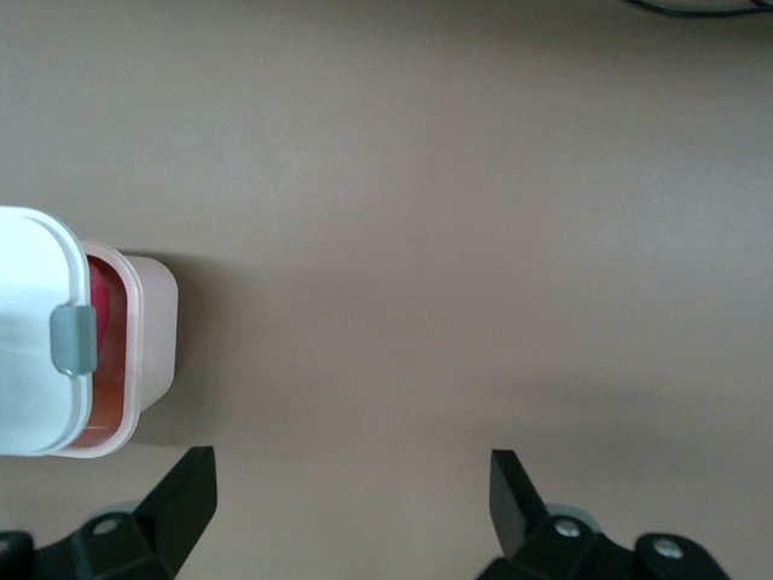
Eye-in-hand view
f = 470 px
The gripper must shift which way to line up with the box at (139, 351), left or right? -> left
How far forward along the gripper's pointing direction does the box at (139, 351) sit relative to the gripper's fingertips? Round it. -> approx. 33 cm
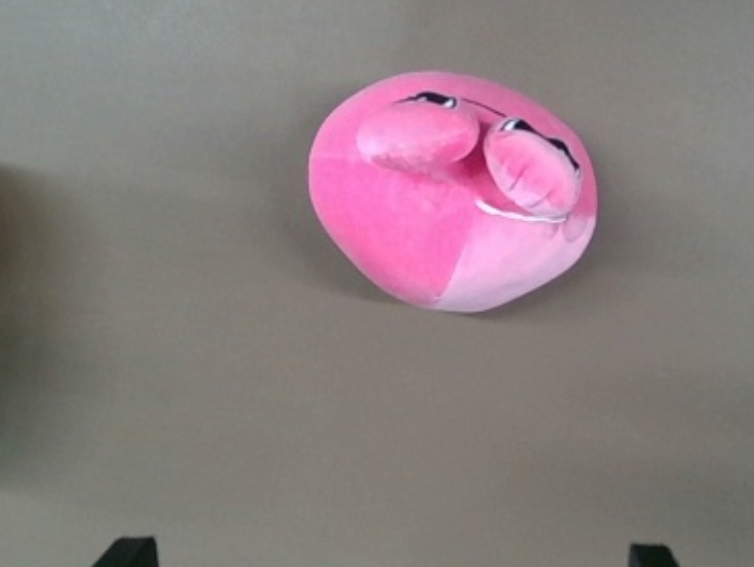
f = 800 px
The gripper must shift which way to line up with the toy at (450, 201), left or right? -> right
How far forward along the gripper's pointing direction does the toy at (450, 201) sit relative to the gripper's fingertips? Round it. -> approx. 29 cm
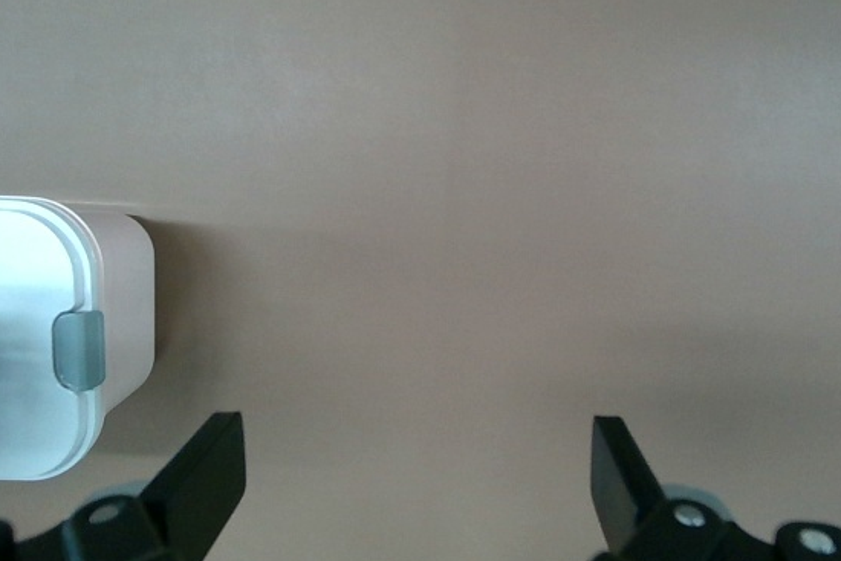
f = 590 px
The gripper must shift which way to line up with the clip, left or right? -> left
How far forward along the gripper's pointing direction does the clip sit relative to the gripper's fingertips? Round it. -> approx. 31 cm
